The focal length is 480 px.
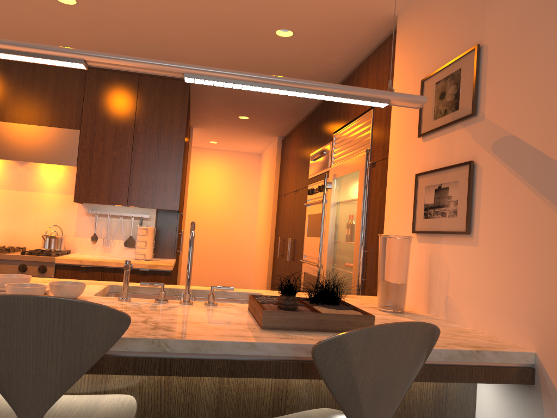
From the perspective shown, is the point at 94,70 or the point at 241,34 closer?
the point at 241,34

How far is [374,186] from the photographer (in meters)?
3.14

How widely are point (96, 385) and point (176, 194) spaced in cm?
281

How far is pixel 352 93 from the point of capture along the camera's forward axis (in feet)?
6.73

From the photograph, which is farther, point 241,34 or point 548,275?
point 241,34

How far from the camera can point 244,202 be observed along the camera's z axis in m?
8.24

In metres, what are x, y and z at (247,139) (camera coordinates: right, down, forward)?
(-0.45, -1.02, 7.06)

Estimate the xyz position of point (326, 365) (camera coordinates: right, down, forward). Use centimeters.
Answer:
(10, 34, 105)

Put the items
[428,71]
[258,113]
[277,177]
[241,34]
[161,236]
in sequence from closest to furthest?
[428,71] → [241,34] → [161,236] → [258,113] → [277,177]

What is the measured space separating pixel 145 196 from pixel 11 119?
1269 millimetres

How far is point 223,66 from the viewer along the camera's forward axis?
4033 millimetres

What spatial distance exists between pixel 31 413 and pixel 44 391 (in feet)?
0.21

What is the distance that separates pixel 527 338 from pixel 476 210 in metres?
0.54

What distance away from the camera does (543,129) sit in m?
1.59

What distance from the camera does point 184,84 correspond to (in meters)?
4.33

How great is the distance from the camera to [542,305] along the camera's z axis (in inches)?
60.2

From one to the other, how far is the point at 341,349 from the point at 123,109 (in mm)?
3705

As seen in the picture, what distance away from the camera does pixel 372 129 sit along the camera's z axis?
3277 mm

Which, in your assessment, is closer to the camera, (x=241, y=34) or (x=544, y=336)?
(x=544, y=336)

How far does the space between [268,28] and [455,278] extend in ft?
6.80

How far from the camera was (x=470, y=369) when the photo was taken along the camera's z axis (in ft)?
4.89

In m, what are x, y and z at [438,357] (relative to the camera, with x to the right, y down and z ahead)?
(0.49, 0.45, 1.48)

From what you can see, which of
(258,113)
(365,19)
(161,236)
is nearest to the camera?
(365,19)
